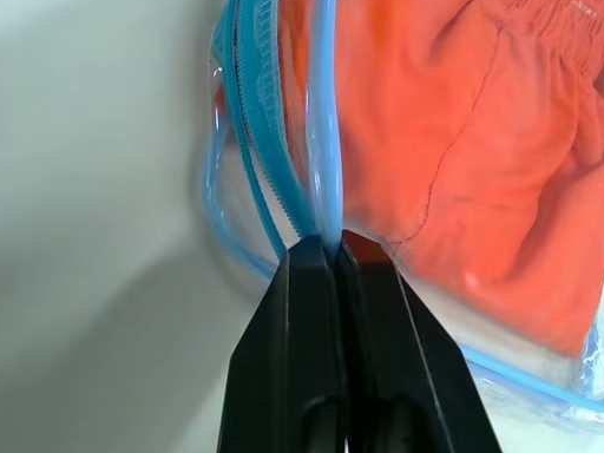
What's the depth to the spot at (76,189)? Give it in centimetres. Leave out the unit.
11.4
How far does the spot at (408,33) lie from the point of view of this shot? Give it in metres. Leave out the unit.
0.142
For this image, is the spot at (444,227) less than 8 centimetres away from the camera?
No
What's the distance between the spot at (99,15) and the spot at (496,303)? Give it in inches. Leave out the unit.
5.8
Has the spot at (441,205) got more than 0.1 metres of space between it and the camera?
Yes
